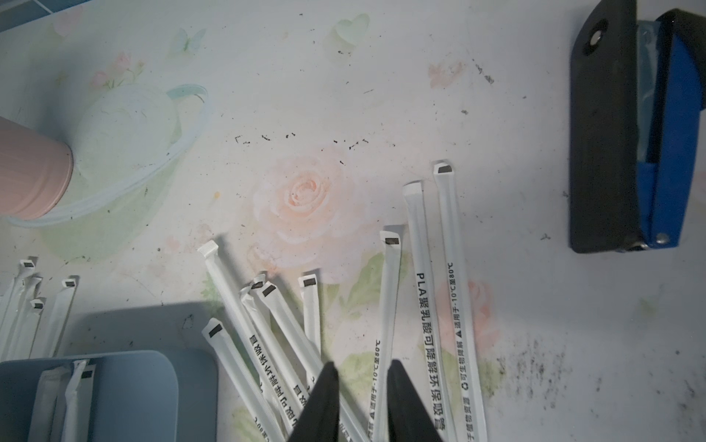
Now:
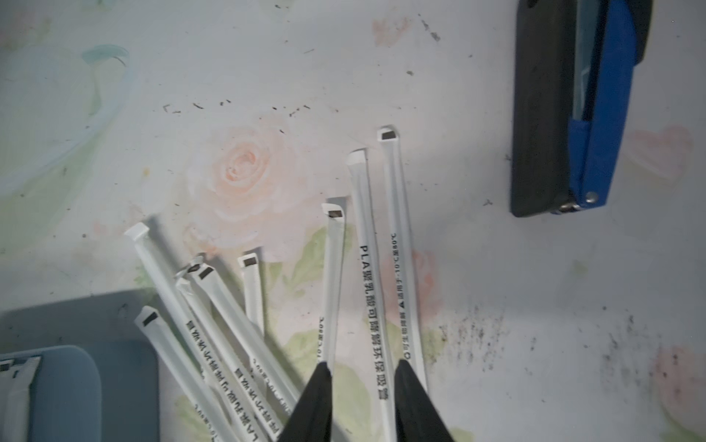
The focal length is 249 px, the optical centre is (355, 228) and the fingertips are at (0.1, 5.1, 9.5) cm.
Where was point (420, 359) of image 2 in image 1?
[478, 390]
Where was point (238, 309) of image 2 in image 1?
[297, 327]
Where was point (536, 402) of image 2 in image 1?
out of view
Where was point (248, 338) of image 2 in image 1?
[307, 356]
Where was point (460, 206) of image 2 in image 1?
[517, 238]
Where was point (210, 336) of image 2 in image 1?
[270, 351]
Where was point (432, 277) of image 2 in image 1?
[489, 307]
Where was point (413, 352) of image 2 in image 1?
[470, 383]
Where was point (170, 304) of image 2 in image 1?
[235, 318]
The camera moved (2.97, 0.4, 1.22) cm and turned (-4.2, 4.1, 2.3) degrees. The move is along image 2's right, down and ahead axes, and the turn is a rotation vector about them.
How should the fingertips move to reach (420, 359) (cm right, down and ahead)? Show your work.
In image 1: (478, 390)
Lens distortion: small
With the camera's turn undone = (478, 390) rotated by (4.2, -4.1, -2.3) degrees = (458, 356)
Parallax in x = 458 - 420 = 38 px
Pixels from centre = 458 - 355 = 103 px
Depth = (focal length * move right - pixels from centre * move ahead) / parallax = (249 * 2.97 - 103 * 1.22) / 38 = (739.53 - 125.66) / 38 = 613.87 / 38 = 16.2 cm
Right of the camera ~ 4.2 cm
Down from the camera ~ 7.9 cm
Offset = (right, down, depth) - fingertips = (4.2, 7.9, 16.2) - (0.1, 5.1, 9.5) = (4.1, 2.8, 6.7) cm
Between the fingers? no
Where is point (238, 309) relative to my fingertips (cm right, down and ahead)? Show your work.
In image 1: (297, 327)
Lens distortion: small
With the camera's turn undone = (297, 327) rotated by (4.2, -4.1, -2.3) degrees = (283, 311)
Parallax in x = 283 - 238 = 45 px
Pixels from centre = 283 - 355 = -72 px
Depth = (focal length * move right - pixels from centre * move ahead) / parallax = (249 * 2.97 - (-72) * 1.22) / 45 = (739.53 - (-87.84)) / 45 = 827.37 / 45 = 18.4 cm
Right of the camera ~ -8.7 cm
Down from the camera ~ 5.6 cm
Offset = (right, down, depth) - fingertips = (-8.7, 5.6, 18.4) - (0.1, 5.1, 9.5) = (-8.8, 0.5, 8.9) cm
Between the fingers? no
